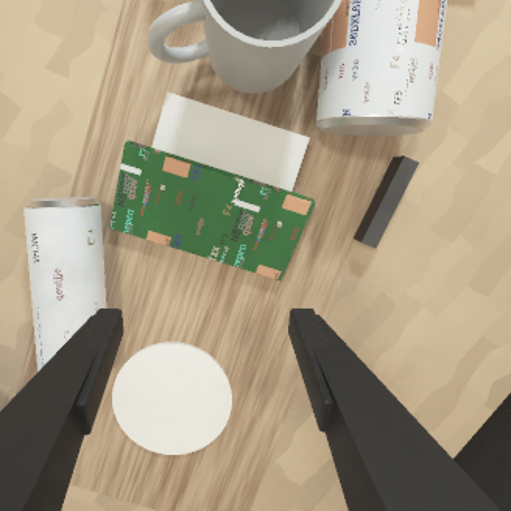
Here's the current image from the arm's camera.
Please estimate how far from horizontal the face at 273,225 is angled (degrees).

~18 deg

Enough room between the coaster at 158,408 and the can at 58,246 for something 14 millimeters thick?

yes

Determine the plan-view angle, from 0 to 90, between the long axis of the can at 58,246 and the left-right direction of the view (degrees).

~90 deg

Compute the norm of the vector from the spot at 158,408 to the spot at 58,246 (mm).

~170 millimeters

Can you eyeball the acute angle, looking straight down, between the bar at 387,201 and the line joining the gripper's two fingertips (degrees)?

~67 deg

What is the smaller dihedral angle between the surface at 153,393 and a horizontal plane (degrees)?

~0 deg

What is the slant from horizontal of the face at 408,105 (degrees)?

~13 deg

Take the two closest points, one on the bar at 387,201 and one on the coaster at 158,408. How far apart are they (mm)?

~155 millimeters

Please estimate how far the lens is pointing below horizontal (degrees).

~77 deg

